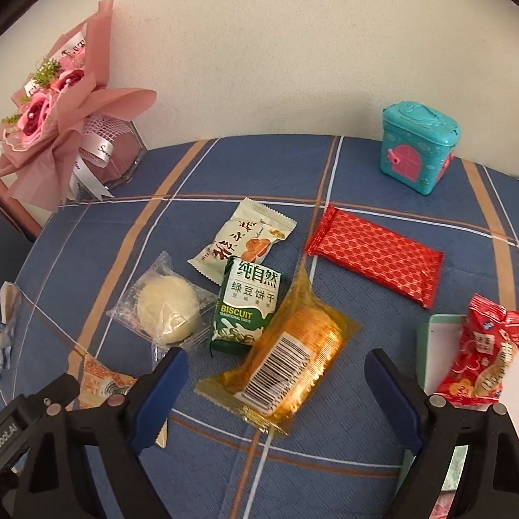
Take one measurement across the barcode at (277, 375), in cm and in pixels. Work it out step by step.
Physical span ≈ 2.2 cm
Endpoints: (261, 363), (292, 387)
Apparent span = √((292 - 261)² + (387 - 363)²) = 39 px
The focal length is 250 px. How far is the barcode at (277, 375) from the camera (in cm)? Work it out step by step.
Distance = focal length · physical span / apparent span = 250 · 2.2 / 39 = 14.1 cm
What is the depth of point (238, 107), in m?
0.305
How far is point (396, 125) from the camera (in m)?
0.188
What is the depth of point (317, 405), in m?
0.161
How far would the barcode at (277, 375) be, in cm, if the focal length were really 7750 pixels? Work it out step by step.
Distance = focal length · physical span / apparent span = 7750 · 2.2 / 39 = 437.2 cm
